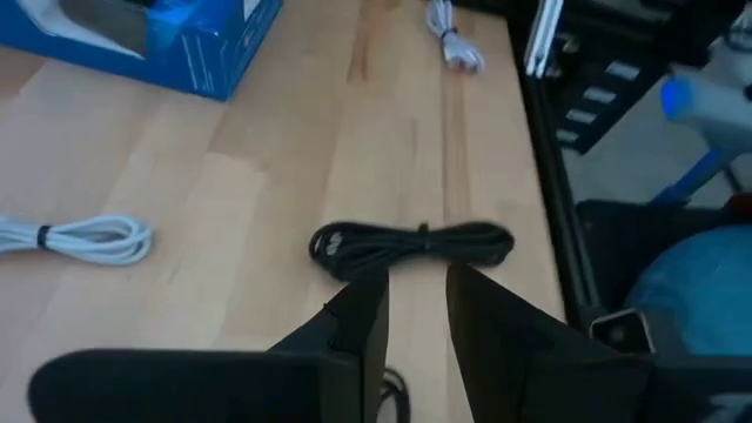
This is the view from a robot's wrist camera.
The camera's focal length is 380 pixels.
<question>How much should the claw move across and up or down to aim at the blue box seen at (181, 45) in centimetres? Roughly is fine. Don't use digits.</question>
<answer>Sixteen centimetres left, eight centimetres up</answer>
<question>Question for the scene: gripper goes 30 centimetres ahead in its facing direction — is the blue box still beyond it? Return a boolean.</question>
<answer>False</answer>
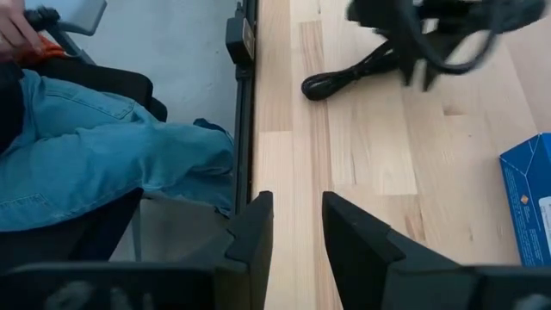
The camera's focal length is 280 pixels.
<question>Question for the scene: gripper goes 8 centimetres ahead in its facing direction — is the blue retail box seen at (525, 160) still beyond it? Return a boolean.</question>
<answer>True</answer>
